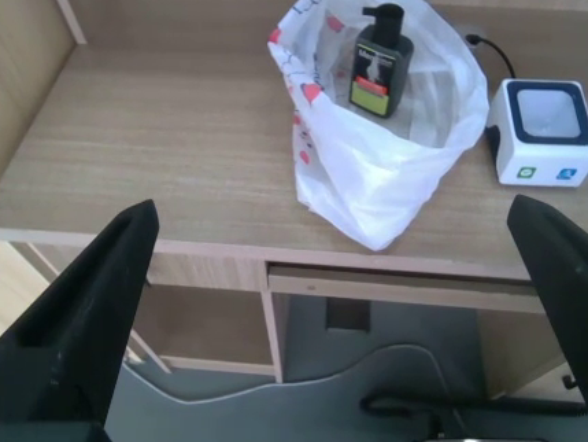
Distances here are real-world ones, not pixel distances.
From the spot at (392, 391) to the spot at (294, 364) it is 237 mm.
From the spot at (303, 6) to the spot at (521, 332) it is 740 mm.
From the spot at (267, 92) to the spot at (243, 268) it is 235 mm.
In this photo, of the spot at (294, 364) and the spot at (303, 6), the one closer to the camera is the spot at (303, 6).
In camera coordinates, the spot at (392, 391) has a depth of 1048 mm.
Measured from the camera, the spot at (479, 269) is 471 mm away.
